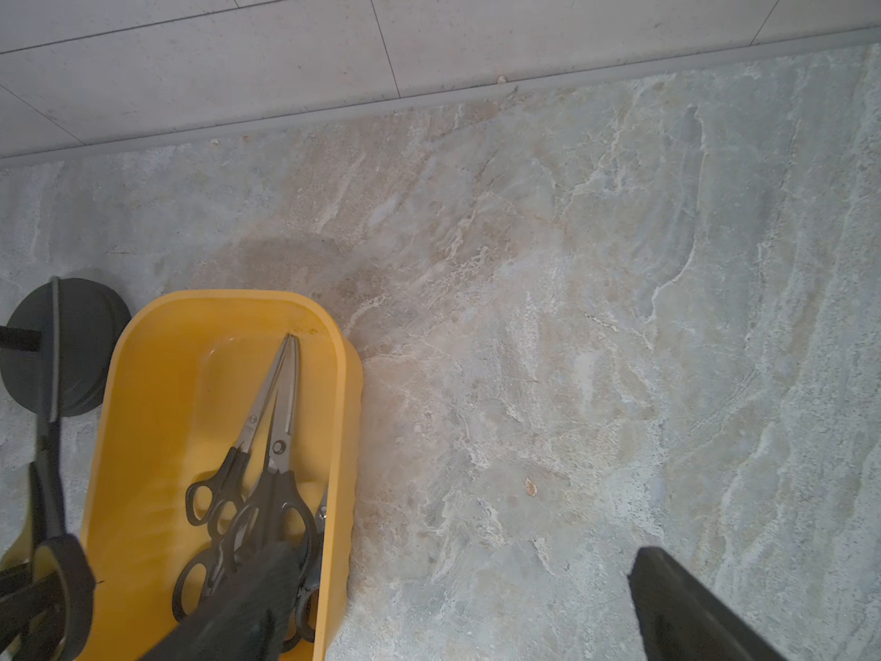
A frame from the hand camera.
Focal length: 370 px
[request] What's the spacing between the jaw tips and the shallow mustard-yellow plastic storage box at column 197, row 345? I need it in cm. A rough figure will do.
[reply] 30 cm
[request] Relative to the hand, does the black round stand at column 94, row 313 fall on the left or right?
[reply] left
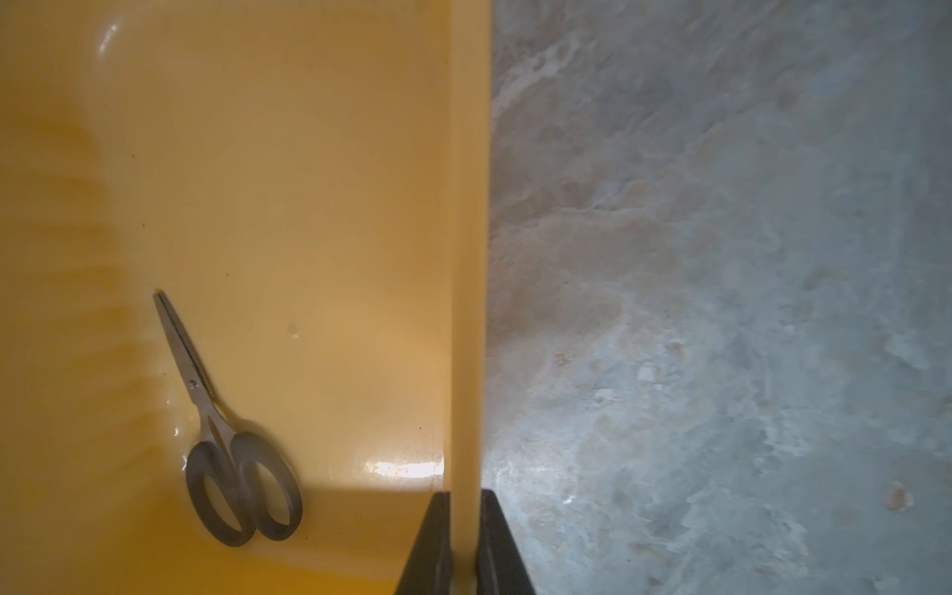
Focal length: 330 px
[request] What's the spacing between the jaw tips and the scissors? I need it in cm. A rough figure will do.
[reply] 13 cm
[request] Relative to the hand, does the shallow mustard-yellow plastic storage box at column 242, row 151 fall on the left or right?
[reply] left
